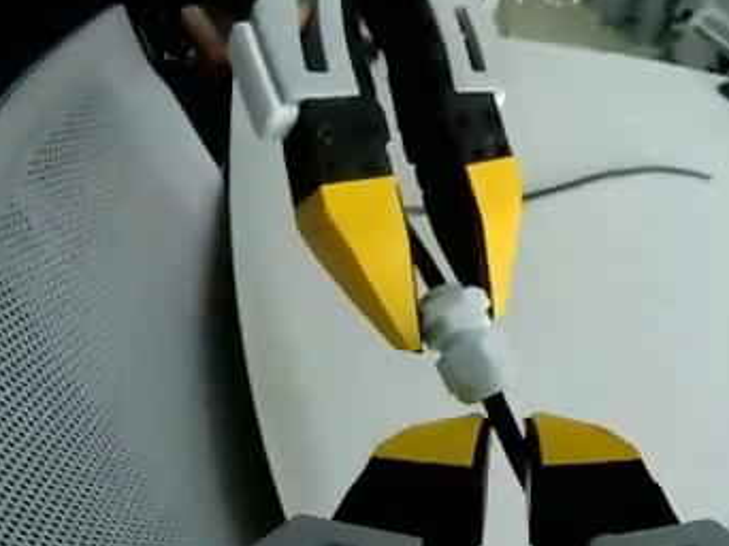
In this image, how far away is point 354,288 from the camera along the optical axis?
0.115 metres

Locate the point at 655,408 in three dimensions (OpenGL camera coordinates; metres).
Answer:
(0.195, -0.105, -0.261)

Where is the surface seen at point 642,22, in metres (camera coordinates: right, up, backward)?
(1.993, 1.854, -2.496)

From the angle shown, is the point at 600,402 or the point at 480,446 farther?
the point at 600,402

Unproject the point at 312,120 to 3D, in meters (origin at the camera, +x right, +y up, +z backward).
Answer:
(-0.013, 0.035, -0.102)

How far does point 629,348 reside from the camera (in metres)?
0.291

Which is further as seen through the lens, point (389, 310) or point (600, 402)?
point (600, 402)

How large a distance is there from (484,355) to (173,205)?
25.6cm

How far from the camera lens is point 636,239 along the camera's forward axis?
1.187 ft

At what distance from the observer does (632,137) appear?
1.548ft

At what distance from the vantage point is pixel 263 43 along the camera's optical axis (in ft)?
0.323

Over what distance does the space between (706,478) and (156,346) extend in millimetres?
358

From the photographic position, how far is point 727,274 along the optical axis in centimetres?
34.6

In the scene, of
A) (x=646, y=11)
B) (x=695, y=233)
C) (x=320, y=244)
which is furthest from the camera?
(x=646, y=11)

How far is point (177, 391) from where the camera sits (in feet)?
0.777

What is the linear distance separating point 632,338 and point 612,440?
0.260m

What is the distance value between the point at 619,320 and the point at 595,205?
0.431ft

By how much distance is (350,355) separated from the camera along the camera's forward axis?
277 millimetres

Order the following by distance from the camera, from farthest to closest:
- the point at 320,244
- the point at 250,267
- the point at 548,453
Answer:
1. the point at 250,267
2. the point at 320,244
3. the point at 548,453

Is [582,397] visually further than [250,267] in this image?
No

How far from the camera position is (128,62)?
252 mm

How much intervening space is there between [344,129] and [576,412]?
0.244 meters

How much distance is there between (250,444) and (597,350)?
0.789 feet
